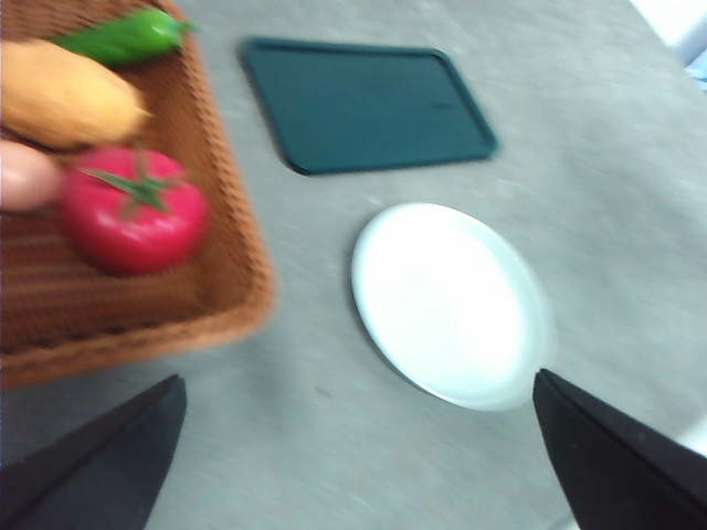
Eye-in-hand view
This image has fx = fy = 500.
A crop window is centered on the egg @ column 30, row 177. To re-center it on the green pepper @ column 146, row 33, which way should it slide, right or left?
Right.
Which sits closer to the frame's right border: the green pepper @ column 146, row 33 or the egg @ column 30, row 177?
The green pepper.
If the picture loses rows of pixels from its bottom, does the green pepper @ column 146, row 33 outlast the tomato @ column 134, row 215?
Yes.
